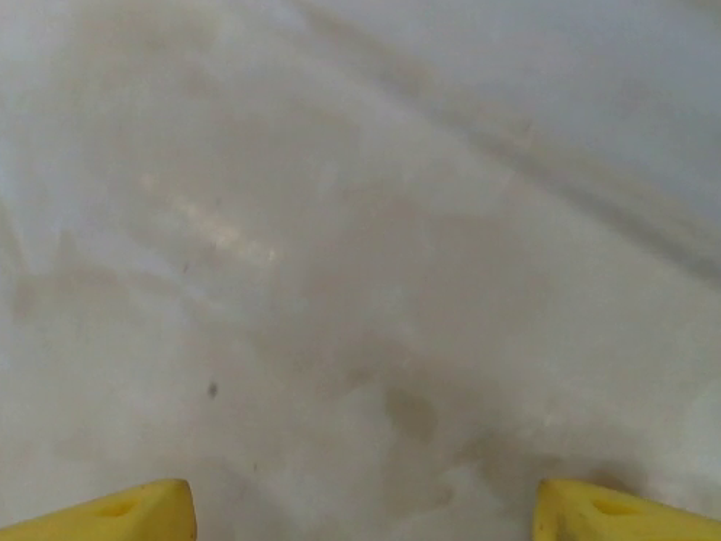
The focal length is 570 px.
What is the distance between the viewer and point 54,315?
109 millimetres

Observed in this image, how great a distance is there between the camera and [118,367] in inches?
4.18

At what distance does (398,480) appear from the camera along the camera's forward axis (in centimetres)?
9.7

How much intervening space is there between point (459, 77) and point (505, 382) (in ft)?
0.18

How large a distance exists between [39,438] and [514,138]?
0.341 feet

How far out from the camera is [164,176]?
0.359ft

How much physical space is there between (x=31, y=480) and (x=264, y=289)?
2.28 inches

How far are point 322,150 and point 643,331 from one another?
0.211 feet

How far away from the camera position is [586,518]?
7.4cm

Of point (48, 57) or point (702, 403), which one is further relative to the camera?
point (48, 57)

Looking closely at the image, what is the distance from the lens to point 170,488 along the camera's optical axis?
0.08 metres

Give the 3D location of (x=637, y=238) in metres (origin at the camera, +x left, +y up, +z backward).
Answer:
(-0.047, 0.005, -0.097)

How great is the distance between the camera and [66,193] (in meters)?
0.11

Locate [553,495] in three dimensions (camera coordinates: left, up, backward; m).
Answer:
(-0.029, -0.034, -0.084)

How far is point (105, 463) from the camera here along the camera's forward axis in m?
0.10

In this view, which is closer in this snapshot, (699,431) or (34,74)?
(699,431)

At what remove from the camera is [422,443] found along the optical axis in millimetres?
98

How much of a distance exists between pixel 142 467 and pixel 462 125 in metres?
0.09

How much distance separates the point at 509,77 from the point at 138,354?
85mm

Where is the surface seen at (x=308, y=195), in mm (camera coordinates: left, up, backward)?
(10, 14, -105)
